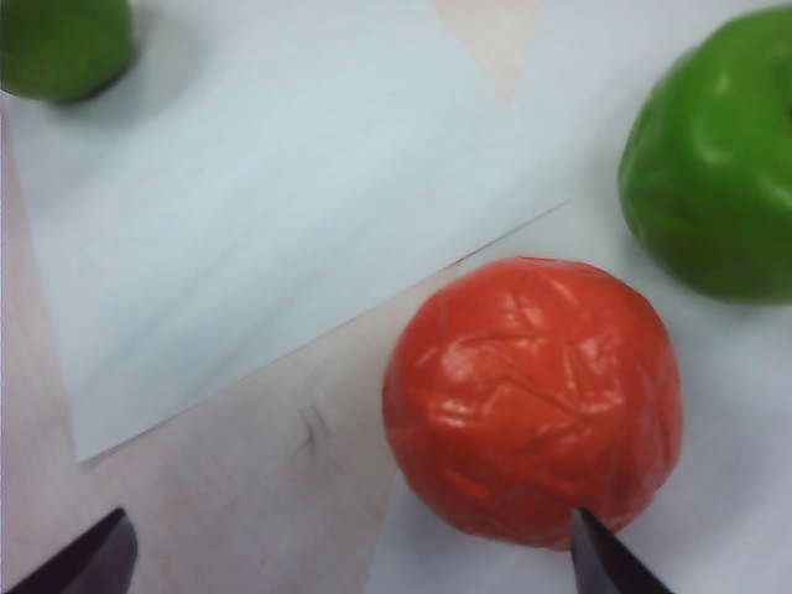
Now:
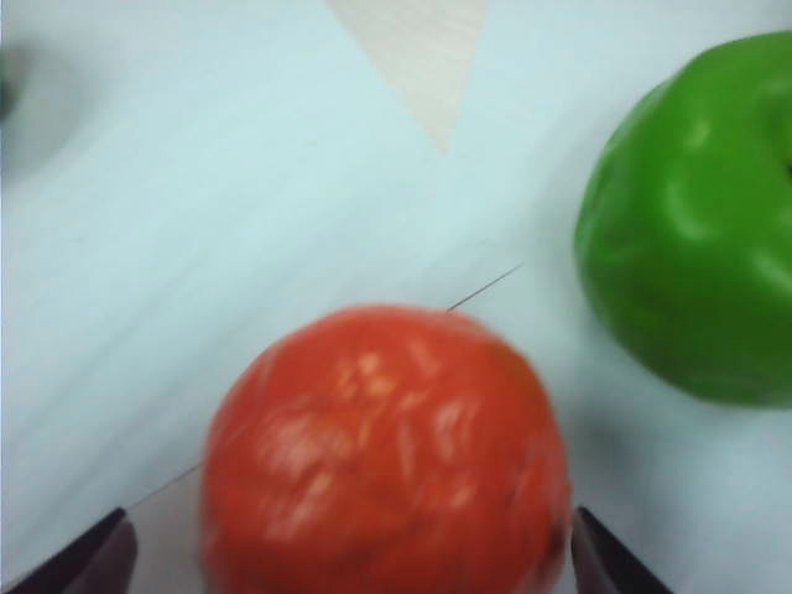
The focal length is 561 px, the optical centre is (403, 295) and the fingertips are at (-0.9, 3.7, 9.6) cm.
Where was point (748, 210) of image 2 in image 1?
[758, 142]
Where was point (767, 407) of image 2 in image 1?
[772, 303]
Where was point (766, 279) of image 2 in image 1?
[771, 194]
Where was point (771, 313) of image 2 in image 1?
[774, 221]
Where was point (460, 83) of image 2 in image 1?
[525, 48]
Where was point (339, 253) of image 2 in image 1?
[420, 185]
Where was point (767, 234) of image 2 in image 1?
[774, 160]
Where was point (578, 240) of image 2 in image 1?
[621, 173]
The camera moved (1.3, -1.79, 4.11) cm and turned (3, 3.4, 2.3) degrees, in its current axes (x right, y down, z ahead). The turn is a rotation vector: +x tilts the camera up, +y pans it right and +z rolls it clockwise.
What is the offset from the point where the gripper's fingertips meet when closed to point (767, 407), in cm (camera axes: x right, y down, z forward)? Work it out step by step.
In image 1: (772, 303)
Lens distortion: small
With the camera's turn undone = (772, 303) rotated by (-3, -3.4, -2.3) degrees = (727, 318)
Parallax in y = 318 - 407 = -89 px
Pixels from centre = 318 - 295 = 23 px
Depth = (focal length * move down - pixels from centre * move ahead) / parallax = (561 * (-1.79) - 23 * 4.11) / (-89) = (-1004.19 - 94.53) / (-89) = -1098.72 / (-89) = 12.3 cm
Right of the camera = (x - centre x) * depth / focal length = (767 - 403) * 12.3 / 561 = 8.0 cm
Down from the camera = (y - centre y) * depth / focal length = (407 - 295) * 12.3 / 561 = 2.5 cm
From the fingertips = (right, down, depth) - fingertips = (8.0, 2.5, 12.3) - (-0.9, 3.7, 9.6) = (8.9, -1.2, 2.7) cm
Between the fingers? no
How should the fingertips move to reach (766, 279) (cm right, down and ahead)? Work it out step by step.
In image 1: (771, 194)
Lens distortion: small
With the camera's turn undone = (771, 194) rotated by (-3, -3.4, -2.3) degrees = (719, 214)
Parallax in y = 214 - 279 = -65 px
Pixels from centre = 214 - 295 = -81 px
Depth = (focal length * move down - pixels from centre * move ahead) / parallax = (561 * (-1.79) - (-81) * 4.11) / (-65) = (-1004.19 - (-332.91)) / (-65) = -671.28 / (-65) = 10.3 cm
Right of the camera = (x - centre x) * depth / focal length = (766 - 403) * 10.3 / 561 = 6.7 cm
Down from the camera = (y - centre y) * depth / focal length = (279 - 295) * 10.3 / 561 = -0.3 cm
From the fingertips = (right, down, depth) - fingertips = (6.7, -0.3, 10.3) - (-0.9, 3.7, 9.6) = (7.6, -4.0, 0.7) cm
Between the fingers? no
